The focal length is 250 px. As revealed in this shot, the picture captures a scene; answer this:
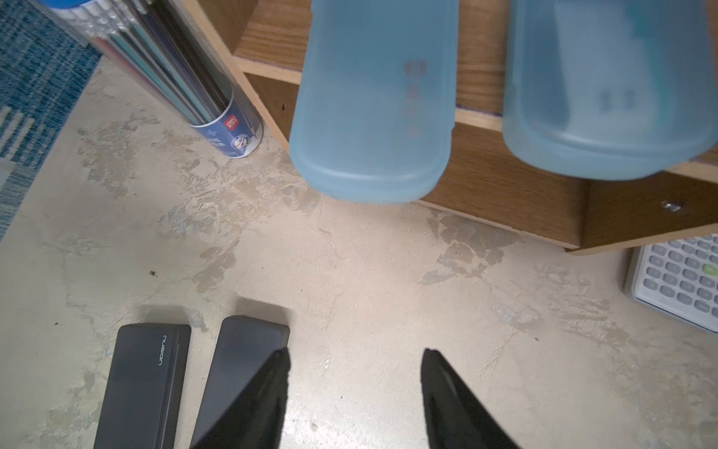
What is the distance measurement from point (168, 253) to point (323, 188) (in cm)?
31.0

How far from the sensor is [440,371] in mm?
80

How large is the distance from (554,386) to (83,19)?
0.48m

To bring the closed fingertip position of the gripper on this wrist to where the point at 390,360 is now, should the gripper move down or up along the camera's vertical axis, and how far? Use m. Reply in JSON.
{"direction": "down", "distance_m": 0.084}

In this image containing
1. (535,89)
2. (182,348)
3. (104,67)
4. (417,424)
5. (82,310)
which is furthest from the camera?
(104,67)

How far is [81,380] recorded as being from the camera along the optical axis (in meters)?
0.30

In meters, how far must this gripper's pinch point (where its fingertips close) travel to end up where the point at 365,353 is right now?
0.19

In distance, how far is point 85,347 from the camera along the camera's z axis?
1.009ft

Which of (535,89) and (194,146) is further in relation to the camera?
(194,146)

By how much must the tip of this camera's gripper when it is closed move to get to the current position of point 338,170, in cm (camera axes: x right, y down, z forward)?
(-0.8, -7.3, 1.8)

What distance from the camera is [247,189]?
0.33m

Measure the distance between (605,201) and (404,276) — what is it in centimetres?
20.1

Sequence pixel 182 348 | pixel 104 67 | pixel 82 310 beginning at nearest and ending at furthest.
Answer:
pixel 182 348, pixel 82 310, pixel 104 67

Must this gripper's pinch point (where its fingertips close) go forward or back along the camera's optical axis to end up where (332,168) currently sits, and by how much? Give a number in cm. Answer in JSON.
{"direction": "forward", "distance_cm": 1.9}

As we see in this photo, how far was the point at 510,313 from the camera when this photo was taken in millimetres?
266

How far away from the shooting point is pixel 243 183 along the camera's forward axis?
336 millimetres

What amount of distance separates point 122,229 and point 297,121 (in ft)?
1.19

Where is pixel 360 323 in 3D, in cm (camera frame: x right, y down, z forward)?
(0.6, 10.3, 27.9)

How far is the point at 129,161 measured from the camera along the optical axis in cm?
36.3

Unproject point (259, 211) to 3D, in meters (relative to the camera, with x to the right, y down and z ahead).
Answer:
(-0.123, -0.014, 0.324)

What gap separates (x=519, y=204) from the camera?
0.884 feet

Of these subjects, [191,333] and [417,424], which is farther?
[191,333]

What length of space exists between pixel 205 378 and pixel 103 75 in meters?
0.47

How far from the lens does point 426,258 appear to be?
0.29 meters

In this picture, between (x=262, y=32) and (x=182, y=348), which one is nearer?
(x=262, y=32)

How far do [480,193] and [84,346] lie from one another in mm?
500

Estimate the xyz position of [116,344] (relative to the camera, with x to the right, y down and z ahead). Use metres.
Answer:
(-0.263, 0.125, 0.277)
